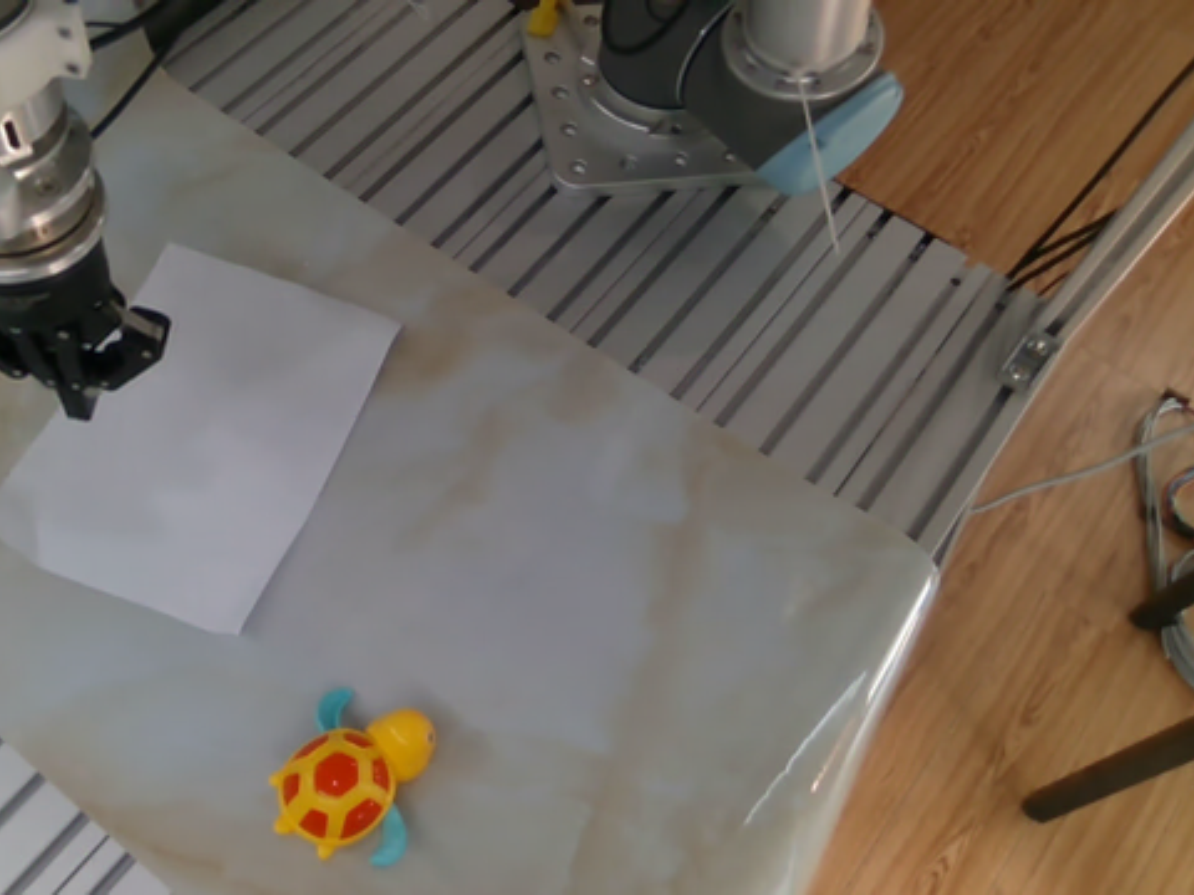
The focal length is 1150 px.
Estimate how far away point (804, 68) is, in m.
0.808
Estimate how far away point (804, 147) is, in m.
0.853
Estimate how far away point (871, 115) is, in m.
0.862
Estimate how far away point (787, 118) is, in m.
0.848
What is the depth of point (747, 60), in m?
0.836
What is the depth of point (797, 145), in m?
0.856
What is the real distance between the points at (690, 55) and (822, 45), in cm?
13.9
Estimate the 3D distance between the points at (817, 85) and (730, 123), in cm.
8.6
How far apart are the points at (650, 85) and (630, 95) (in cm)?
2.4
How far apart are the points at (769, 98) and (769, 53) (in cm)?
3.7
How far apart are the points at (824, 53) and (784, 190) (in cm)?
12.5
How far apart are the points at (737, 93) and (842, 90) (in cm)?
7.5
